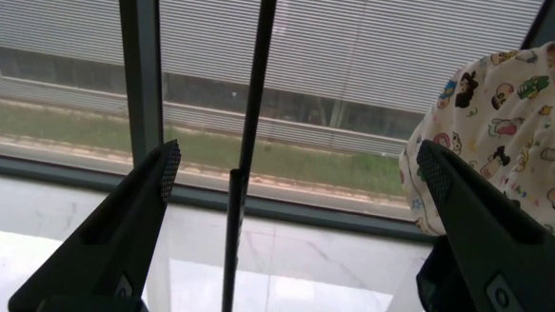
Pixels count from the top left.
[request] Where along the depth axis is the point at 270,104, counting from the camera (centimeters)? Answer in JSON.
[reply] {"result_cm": 119.3}
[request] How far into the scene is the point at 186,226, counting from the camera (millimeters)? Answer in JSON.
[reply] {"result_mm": 1205}
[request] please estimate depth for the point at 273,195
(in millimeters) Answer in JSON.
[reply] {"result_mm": 1360}
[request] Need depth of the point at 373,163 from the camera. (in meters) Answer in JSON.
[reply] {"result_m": 1.315}
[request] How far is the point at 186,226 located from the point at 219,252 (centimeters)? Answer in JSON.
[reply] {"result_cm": 17.5}
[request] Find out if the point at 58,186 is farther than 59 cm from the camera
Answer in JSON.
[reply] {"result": true}
